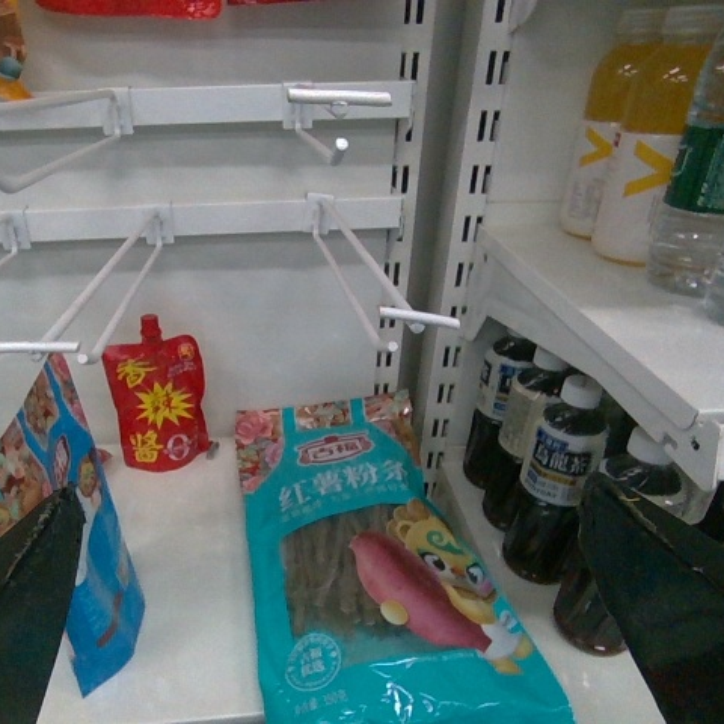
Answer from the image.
the teal snack bag at pixel [385, 625] vertical offset from gripper line, tool frame:
30.0 centimeters down
sideways alignment to the teal snack bag at pixel [385, 625]:
7.3 centimeters to the right
left or right from the jaws to the dark green label at pixel [706, 174]:
right
the dark green label at pixel [706, 174] forward distance from tips along the gripper's axis:
33.7 centimeters
